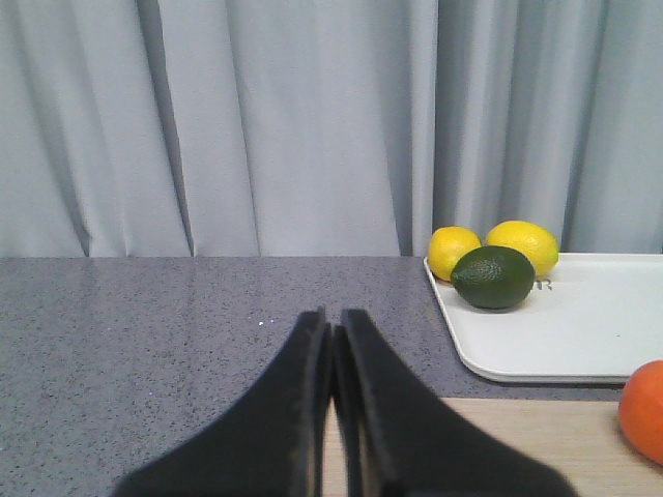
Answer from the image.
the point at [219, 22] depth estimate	58.2cm
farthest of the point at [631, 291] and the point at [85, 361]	The point at [631, 291]
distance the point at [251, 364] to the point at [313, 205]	27.4cm
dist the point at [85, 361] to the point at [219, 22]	38.6cm
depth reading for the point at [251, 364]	44.8cm
